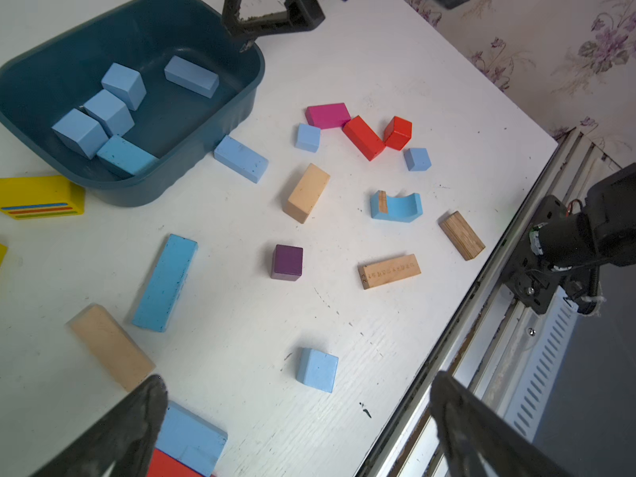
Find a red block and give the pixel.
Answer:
(171, 464)

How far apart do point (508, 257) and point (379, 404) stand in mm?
277

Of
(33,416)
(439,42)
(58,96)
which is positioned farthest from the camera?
(439,42)

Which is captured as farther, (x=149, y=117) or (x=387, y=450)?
(x=149, y=117)

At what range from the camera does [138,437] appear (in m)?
0.08

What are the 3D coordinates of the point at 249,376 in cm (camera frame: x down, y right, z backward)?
(12.7, -6.8, -26.1)

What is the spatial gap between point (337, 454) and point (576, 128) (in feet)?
2.35

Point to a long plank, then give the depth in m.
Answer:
[165,282], 0.251 m

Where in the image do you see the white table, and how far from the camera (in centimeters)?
(237, 314), 27.5 centimeters

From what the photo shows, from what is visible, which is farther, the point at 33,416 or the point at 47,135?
the point at 47,135

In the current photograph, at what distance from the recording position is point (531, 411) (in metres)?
0.34

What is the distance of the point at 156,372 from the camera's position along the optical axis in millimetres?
239

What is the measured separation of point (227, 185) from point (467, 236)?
325mm

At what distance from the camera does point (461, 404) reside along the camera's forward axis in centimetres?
8.3

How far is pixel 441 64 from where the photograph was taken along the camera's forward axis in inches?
20.47

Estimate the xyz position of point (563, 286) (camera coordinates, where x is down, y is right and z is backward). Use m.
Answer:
(0.065, 0.354, -0.414)

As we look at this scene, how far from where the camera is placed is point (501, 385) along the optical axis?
0.34 m

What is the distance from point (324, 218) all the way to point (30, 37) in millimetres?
418

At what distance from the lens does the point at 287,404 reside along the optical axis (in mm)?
264

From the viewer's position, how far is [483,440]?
0.07 meters
